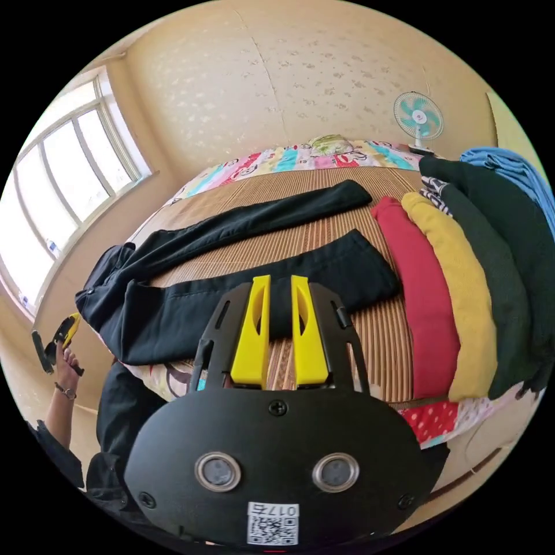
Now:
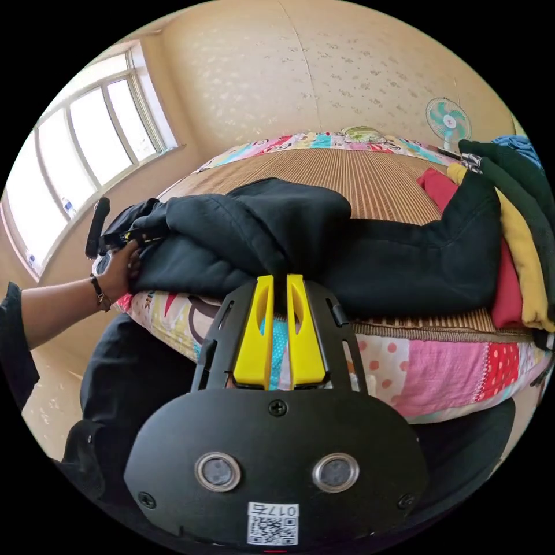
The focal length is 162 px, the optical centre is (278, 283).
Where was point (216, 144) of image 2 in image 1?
[189, 167]
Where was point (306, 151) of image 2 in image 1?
[270, 175]
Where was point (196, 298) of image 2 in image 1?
[169, 364]
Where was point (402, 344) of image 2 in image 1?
hidden
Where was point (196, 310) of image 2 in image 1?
[170, 375]
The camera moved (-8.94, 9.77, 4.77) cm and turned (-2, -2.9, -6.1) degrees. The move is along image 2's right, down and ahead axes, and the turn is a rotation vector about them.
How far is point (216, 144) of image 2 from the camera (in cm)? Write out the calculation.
Same point in image 1: (189, 167)
Lens distortion: too large to triangulate
Depth ≈ 133.8 cm
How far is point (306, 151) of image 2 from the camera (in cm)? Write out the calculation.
Same point in image 1: (270, 175)
Lens distortion: too large to triangulate
Depth ≈ 61.2 cm
